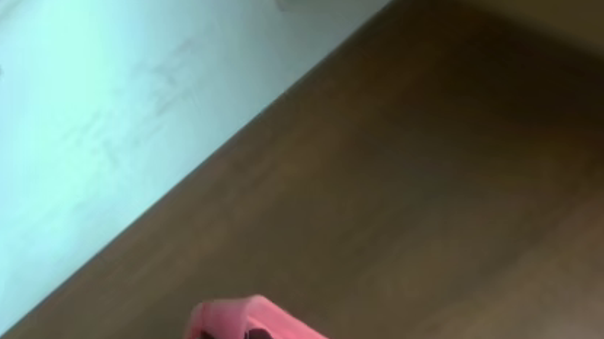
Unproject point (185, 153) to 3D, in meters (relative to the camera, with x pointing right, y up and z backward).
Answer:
(-0.187, 0.025, -0.737)

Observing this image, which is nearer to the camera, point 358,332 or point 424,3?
point 358,332

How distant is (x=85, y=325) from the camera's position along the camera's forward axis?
672 millimetres

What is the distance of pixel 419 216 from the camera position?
60.1cm

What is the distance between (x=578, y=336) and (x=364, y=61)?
462mm

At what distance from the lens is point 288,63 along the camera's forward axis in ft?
2.497

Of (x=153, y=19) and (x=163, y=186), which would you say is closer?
(x=153, y=19)

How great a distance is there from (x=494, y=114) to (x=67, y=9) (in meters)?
0.537

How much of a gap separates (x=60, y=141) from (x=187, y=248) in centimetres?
23.6

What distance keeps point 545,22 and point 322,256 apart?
434 millimetres

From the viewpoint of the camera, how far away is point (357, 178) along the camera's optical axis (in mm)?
658

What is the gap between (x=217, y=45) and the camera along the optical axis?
0.658 meters

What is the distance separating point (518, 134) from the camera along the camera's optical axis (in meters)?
0.619

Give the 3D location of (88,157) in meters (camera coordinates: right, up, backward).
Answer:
(-0.302, 0.017, -0.631)

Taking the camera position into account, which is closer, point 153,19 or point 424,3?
point 153,19

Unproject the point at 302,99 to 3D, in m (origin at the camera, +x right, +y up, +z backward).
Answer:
(-0.003, 0.111, -0.766)

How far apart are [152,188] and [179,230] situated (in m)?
0.088

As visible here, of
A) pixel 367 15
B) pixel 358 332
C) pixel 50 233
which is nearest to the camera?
pixel 358 332

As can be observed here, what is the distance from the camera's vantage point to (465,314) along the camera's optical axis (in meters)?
0.526

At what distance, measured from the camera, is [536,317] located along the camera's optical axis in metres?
0.506

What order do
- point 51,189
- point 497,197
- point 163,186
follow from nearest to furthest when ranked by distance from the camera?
point 497,197, point 51,189, point 163,186

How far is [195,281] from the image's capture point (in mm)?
652

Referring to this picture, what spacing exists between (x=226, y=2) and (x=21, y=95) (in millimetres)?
289
